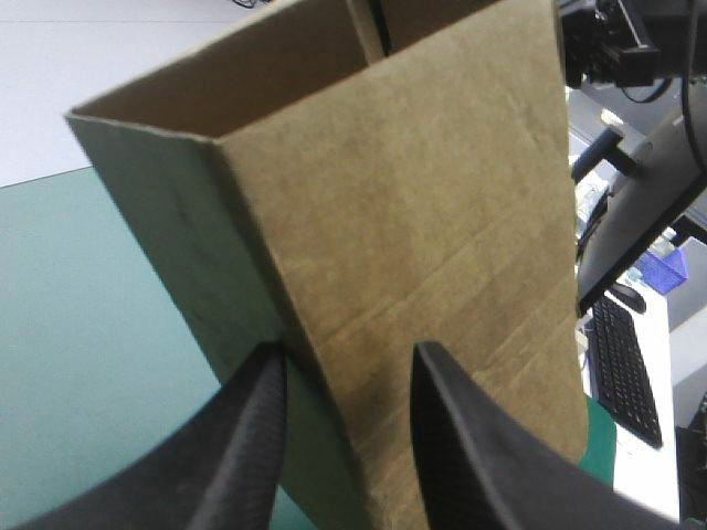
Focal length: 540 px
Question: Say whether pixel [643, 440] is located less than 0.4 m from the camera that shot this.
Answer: no

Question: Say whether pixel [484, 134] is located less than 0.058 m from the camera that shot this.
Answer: no

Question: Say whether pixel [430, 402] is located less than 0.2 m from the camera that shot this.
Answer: yes

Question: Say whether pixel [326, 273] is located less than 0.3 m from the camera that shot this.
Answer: yes

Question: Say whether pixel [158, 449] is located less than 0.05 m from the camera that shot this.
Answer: no

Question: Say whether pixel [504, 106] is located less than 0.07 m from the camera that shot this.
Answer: no

